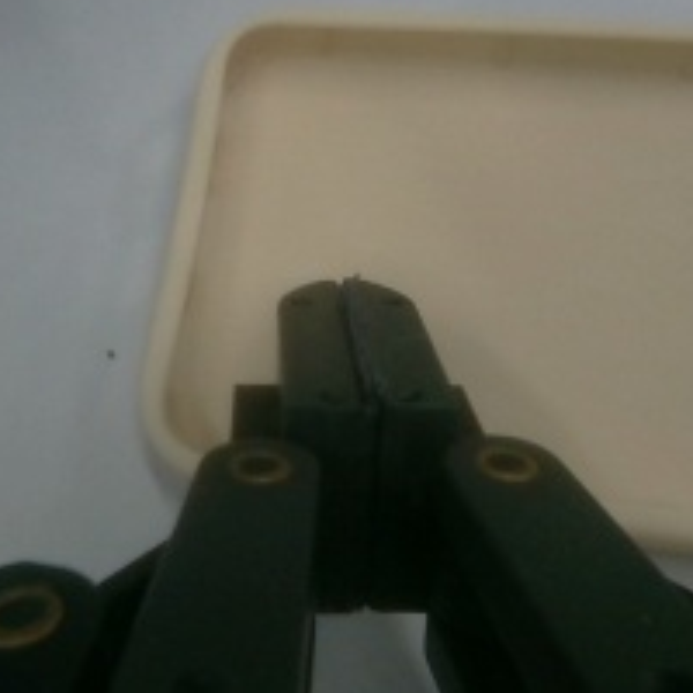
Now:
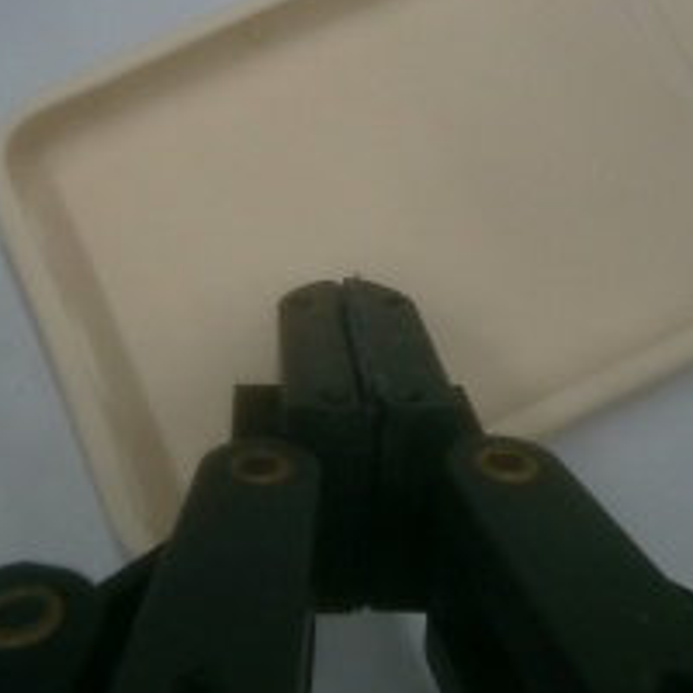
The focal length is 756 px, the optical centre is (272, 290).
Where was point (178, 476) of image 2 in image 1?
hidden
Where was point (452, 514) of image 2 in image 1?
on the gripper
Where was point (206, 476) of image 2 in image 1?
on the gripper
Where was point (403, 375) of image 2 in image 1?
on the gripper
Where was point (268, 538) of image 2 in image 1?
on the gripper
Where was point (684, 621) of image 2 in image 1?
on the gripper
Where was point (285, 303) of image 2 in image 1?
on the gripper
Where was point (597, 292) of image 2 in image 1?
out of view
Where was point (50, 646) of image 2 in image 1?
on the gripper
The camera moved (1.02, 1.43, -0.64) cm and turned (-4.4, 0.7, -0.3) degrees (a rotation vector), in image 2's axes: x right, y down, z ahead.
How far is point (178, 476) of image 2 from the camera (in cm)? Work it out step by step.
In image 1: hidden, so can't triangulate
Depth ≈ 11.3 cm
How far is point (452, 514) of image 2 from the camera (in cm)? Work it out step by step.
In image 1: it moves with the camera, so can't triangulate
Depth ≈ 6.5 cm
